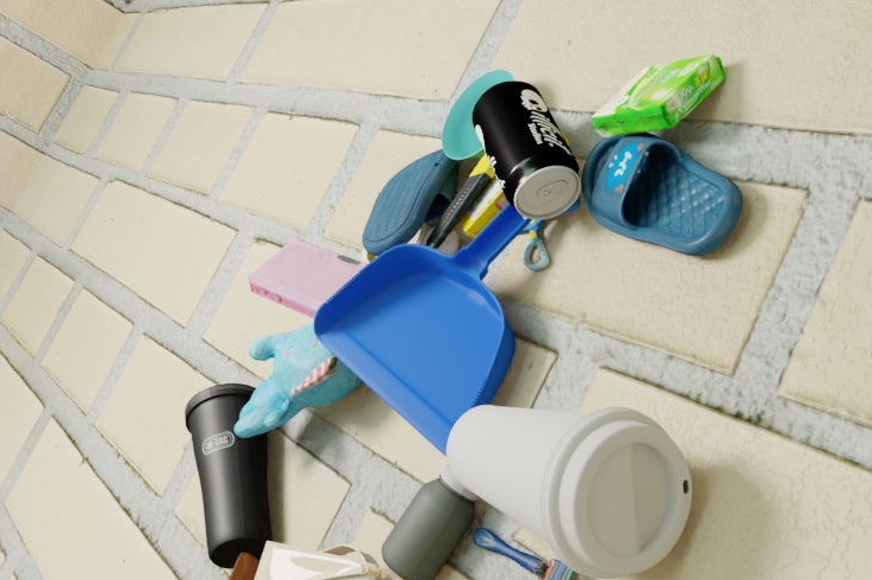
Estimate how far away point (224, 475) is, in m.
1.26
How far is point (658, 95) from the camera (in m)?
1.05
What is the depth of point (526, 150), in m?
1.09
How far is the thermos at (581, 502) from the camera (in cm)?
91.2
